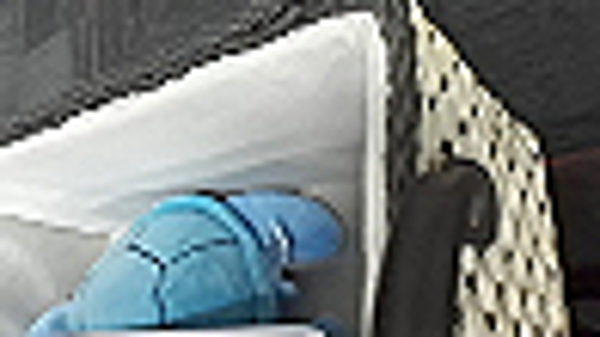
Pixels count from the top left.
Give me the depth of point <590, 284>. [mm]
691 millimeters
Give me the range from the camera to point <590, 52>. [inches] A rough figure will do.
28 inches
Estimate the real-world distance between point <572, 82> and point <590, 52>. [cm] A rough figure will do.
4 centimeters
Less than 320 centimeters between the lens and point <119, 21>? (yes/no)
Yes
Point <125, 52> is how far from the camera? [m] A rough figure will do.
1.27 meters
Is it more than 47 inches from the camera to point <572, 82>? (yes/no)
No
